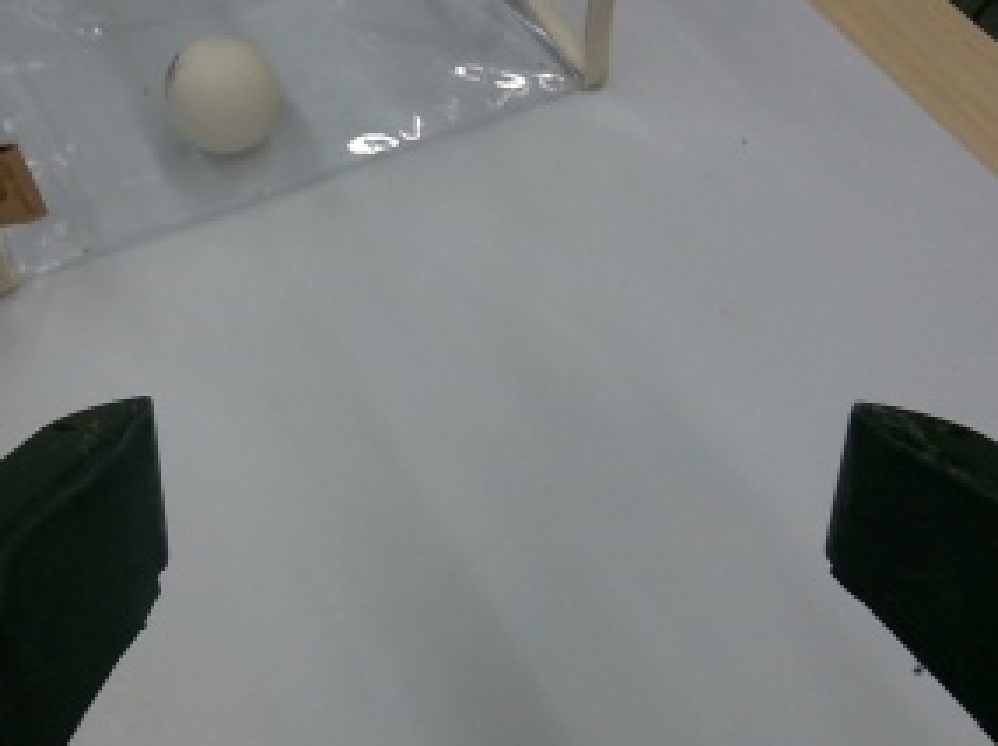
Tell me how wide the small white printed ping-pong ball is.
To grasp the small white printed ping-pong ball, the gripper must open about 4.0 centimetres.
